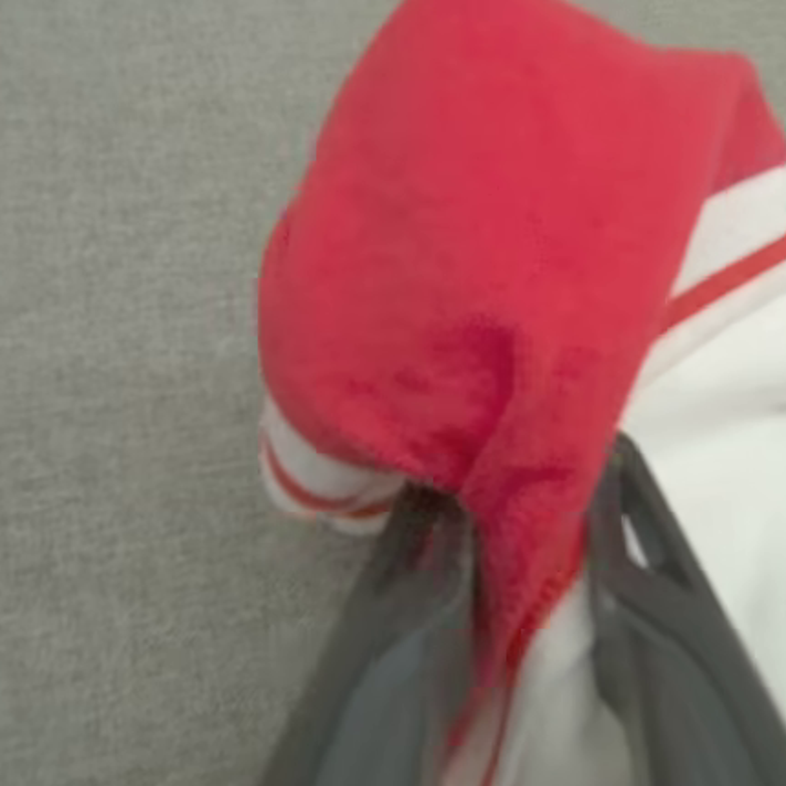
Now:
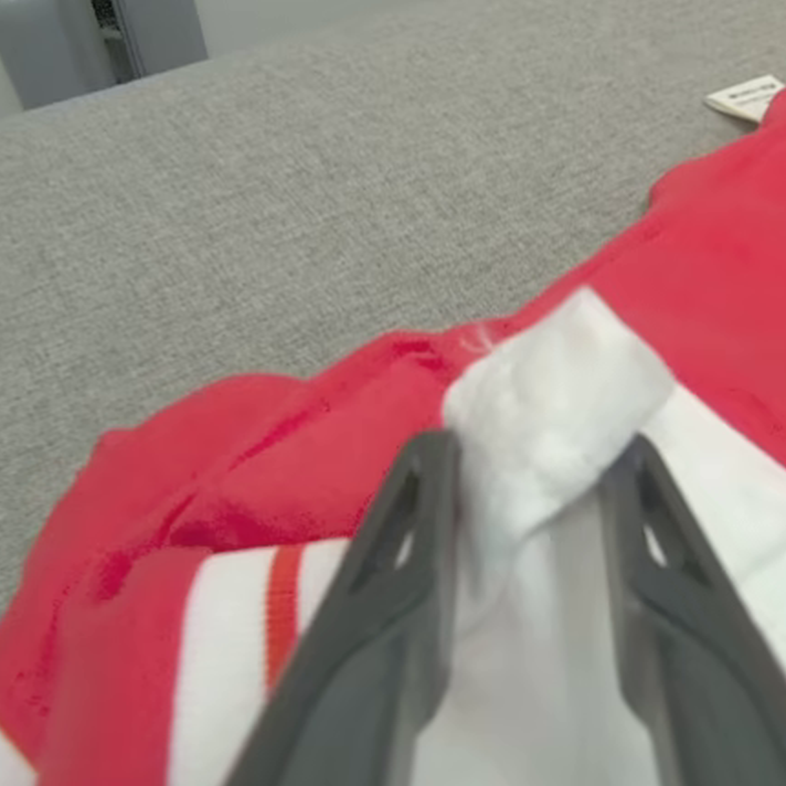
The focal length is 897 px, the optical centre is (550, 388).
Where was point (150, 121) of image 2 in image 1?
out of view
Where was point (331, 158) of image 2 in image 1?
out of view
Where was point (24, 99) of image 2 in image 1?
out of view
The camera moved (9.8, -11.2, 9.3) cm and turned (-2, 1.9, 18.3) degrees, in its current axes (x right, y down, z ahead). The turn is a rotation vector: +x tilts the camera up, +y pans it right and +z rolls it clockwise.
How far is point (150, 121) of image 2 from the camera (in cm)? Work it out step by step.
Match in image 1: out of view, so can't triangulate
Estimated depth: about 24.3 cm
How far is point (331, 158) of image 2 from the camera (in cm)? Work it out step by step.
Match in image 1: out of view, so can't triangulate
Estimated depth: about 23.1 cm
